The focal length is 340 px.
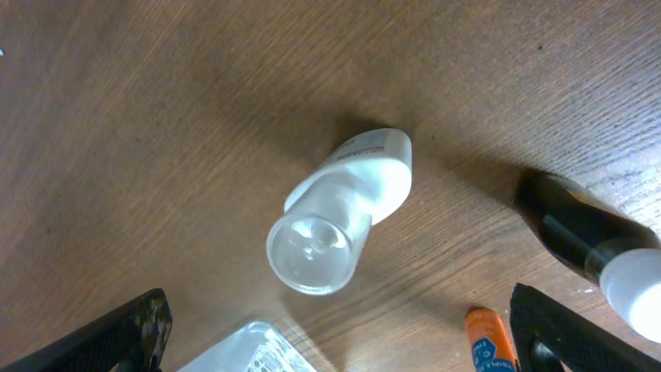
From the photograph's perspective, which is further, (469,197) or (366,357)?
(366,357)

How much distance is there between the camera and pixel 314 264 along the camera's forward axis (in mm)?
108

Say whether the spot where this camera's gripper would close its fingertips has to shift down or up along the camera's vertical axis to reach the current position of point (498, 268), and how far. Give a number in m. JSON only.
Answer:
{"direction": "down", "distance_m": 0.025}

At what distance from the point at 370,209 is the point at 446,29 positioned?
134 mm

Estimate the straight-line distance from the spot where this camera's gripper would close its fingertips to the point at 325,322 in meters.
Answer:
0.215

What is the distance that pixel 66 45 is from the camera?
26.3cm

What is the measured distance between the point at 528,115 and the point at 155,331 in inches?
8.74

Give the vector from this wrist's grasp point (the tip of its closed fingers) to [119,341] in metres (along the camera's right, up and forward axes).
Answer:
(-0.046, 0.000, -0.022)

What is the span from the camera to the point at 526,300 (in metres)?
0.088

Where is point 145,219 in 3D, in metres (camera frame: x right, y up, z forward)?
(-0.165, -0.031, 0.301)

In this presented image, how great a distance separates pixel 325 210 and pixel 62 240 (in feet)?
1.158

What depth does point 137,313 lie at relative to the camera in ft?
0.261

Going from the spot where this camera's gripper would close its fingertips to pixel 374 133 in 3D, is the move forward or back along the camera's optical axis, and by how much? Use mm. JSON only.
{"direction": "forward", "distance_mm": 118}

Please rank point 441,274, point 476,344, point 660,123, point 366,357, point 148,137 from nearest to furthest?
point 660,123, point 476,344, point 441,274, point 148,137, point 366,357

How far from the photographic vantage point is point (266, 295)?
29.6cm

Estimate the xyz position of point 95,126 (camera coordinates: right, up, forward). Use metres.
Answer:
(-0.197, 0.049, 0.282)

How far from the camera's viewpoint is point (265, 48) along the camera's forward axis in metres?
0.229

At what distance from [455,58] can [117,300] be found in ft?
1.258

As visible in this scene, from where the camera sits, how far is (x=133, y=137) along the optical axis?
0.907 ft

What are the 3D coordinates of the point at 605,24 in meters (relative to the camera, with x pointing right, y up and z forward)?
(0.153, 0.088, 0.183)

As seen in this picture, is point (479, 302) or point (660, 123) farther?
point (479, 302)

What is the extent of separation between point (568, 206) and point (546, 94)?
7.4 cm

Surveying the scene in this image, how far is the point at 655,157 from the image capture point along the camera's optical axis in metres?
0.198

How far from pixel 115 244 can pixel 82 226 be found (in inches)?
1.50

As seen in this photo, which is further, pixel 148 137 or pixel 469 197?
pixel 148 137

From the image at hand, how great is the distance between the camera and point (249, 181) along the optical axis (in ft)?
0.868

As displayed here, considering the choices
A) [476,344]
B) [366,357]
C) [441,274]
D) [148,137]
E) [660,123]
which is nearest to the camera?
[660,123]
